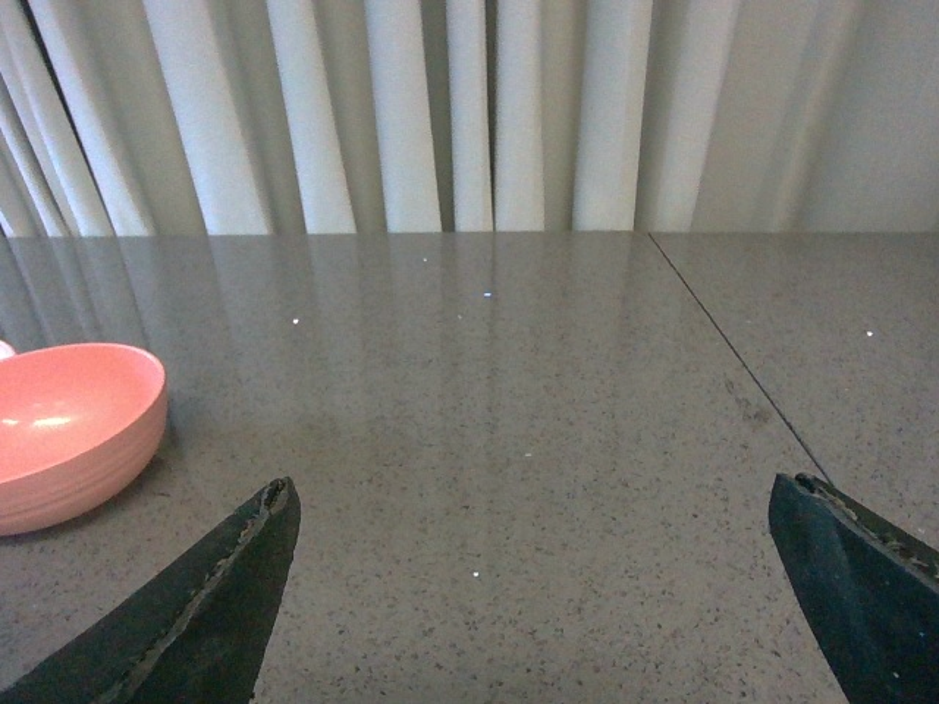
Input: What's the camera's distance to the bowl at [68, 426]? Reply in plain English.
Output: Depth: 36.8 cm.
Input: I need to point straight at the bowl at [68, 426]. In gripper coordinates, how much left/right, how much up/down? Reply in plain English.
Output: It's 26.4 cm to the left and 15.2 cm down in the gripper's frame.
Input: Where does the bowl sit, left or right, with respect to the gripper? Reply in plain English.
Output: Confirmed: left.
